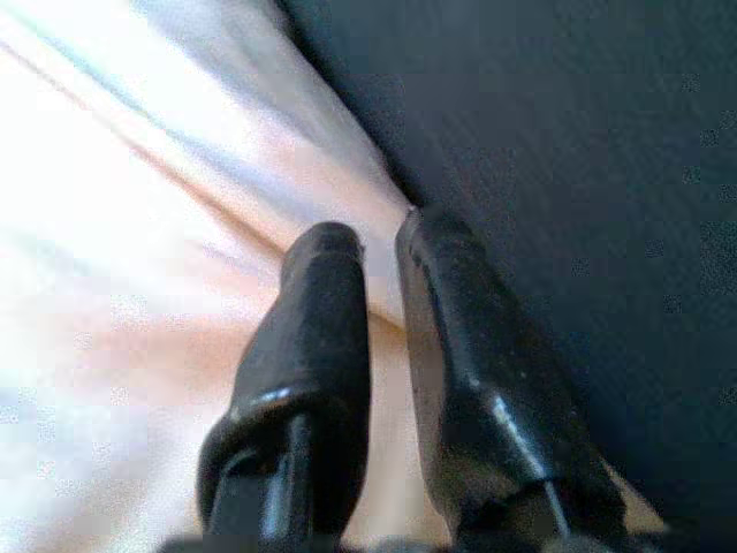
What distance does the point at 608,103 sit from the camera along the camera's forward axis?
135 mm

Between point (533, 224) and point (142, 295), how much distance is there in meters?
0.14

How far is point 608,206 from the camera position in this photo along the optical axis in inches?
5.81

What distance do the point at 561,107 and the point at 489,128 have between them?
3.2 cm

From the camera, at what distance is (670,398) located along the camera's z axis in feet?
0.52

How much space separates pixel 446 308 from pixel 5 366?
0.384 ft

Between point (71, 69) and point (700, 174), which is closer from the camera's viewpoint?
point (700, 174)

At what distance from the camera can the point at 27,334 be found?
12.4 centimetres

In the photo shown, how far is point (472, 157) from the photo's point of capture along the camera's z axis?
0.617ft

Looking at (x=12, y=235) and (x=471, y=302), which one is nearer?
(x=471, y=302)

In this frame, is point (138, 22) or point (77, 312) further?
point (138, 22)

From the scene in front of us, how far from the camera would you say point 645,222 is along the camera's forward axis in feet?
0.46

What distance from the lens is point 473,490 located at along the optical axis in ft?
0.20

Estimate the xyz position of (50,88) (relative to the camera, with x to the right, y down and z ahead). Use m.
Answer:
(-0.131, -0.077, 0.190)

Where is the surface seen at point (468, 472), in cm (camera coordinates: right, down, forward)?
(1.3, 2.6, 6.1)

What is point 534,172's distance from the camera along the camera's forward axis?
16.5 cm

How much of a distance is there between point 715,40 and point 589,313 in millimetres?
93

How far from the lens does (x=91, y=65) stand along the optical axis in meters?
0.20

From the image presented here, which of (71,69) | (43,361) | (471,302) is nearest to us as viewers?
(471,302)

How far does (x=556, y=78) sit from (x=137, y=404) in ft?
0.50

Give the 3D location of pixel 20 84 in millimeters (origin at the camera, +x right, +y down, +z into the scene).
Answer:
(-141, -77, 187)

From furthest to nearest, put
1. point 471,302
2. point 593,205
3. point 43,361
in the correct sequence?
1. point 593,205
2. point 43,361
3. point 471,302

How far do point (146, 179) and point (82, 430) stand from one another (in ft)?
0.30
